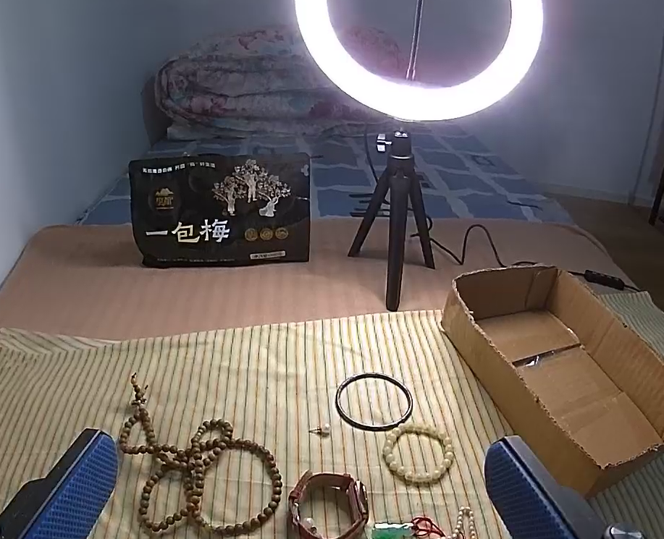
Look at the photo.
**Question:** How far away does the spot at <468, 114> sit from the point where this was shot?
A) 234 mm
B) 65 mm
C) 447 mm
D) 123 mm
**Answer:** C)

**Question:** From the spot at <220, 464>, how far is the spot at <452, 45>?
A) 3309 mm
B) 1709 mm
**Answer:** B)

**Question:** Please determine whether the spot at <220, 464> is closer to the camera than the spot at <555, 171>.
A) No
B) Yes
**Answer:** B)

